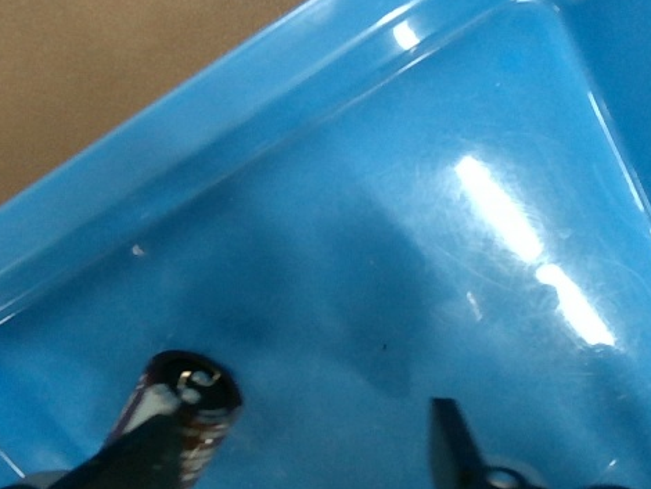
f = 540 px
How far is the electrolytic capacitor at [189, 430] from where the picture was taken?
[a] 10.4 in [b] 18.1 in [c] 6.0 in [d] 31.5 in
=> [c]
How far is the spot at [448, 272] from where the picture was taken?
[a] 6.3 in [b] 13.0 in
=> [a]
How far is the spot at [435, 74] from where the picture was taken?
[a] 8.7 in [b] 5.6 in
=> [b]
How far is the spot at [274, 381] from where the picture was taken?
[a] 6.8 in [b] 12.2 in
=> [a]
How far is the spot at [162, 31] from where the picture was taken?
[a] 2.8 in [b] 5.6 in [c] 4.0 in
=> [b]
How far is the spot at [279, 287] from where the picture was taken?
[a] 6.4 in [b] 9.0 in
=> [a]
